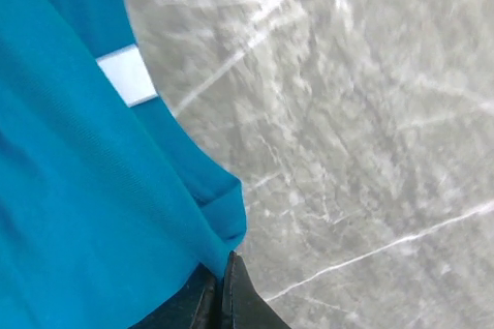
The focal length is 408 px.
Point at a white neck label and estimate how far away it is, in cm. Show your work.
Location: (126, 75)
Edge pixels: (115, 51), (138, 104)
Apparent span = √((138 − 115)² + (104 − 51)²) = 58 px
Actual span ≈ 2.8 cm
Depth = focal length × actual span / apparent span = 408 × 2.8 / 58 = 19.7 cm
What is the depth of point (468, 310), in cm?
31.5
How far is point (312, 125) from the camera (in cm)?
24.3
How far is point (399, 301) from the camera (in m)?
0.295
